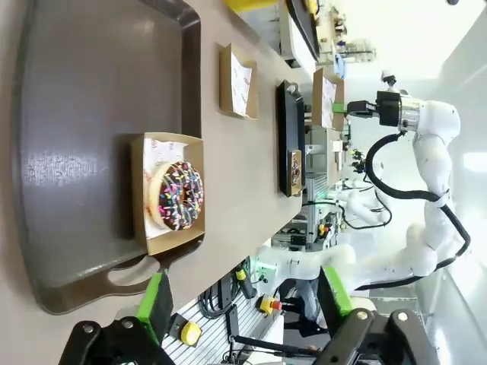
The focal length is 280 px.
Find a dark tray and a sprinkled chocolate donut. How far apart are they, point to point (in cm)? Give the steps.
Dark tray: pixel (109, 68), depth ≈ 27.7 cm
Sprinkled chocolate donut: pixel (176, 184), depth ≈ 34.3 cm
Gap in the image plane ≈ 15.4 cm
Depth gap = 34.3 - 27.7 = 6.6 cm
Straight-line distance = sqrt(gap in the image plane^2 + depth gap^2) = sqrt(15.4^2 + 6.6^2) = 16.8 cm
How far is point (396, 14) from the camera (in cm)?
333.8
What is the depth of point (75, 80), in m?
0.238
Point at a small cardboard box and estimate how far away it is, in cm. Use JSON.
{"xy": [171, 239], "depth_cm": 36.1}
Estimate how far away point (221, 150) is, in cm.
53.3
